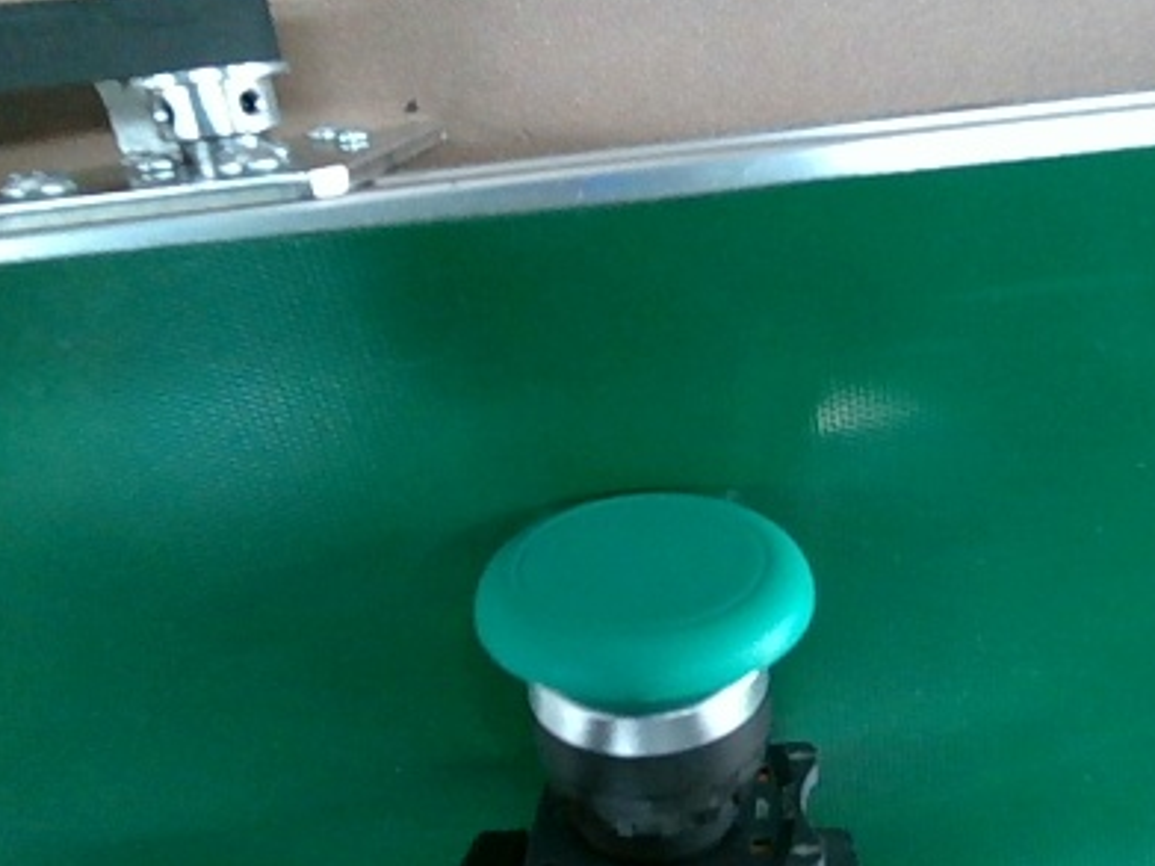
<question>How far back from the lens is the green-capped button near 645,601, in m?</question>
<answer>around 0.12 meters</answer>
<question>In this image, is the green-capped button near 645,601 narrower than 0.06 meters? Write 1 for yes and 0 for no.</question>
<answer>1</answer>
